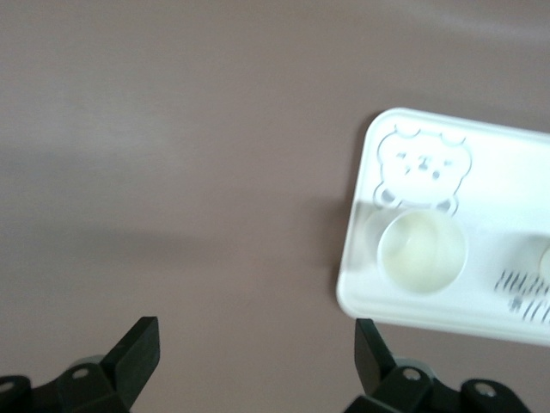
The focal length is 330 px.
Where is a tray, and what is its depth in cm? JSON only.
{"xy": [506, 215], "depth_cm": 35.8}
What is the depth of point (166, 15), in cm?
32.4
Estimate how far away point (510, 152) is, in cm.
35.0
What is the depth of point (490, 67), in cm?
34.2
